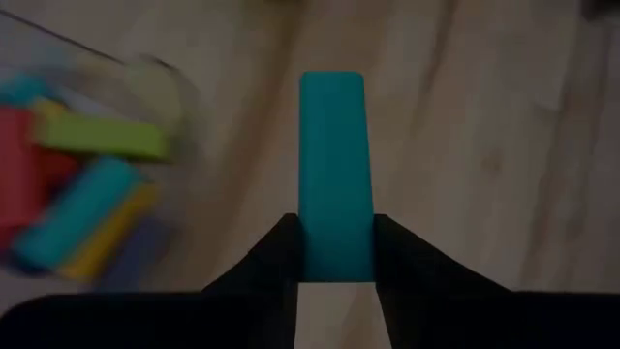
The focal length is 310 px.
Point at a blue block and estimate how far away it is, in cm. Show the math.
Location: (336, 214)
Opposite edges: (299, 176), (370, 176)
Span in the image = 370 - 299 = 71 px
Real span ~ 2.3 cm
Distance from the camera = focal length * real span / span in the image = 310 * 2.3 / 71 = 10.0 cm
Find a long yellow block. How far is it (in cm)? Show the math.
Location: (82, 268)
Opposite edges: (101, 224), (120, 242)
Span in the image = sqrt((120 - 101)**2 + (242 - 224)**2) = 26 px
Real span ~ 1.7 cm
Distance from the camera = focal length * real span / span in the image = 310 * 1.7 / 26 = 20.3 cm
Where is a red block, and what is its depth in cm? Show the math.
Location: (22, 192)
Opposite edges: (22, 110), (22, 225)
Span in the image = 225 - 110 = 115 px
Real span ~ 7.3 cm
Distance from the camera = focal length * real span / span in the image = 310 * 7.3 / 115 = 19.7 cm
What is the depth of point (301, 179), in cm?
10.3
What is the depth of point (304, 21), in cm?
27.4
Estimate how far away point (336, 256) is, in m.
0.094
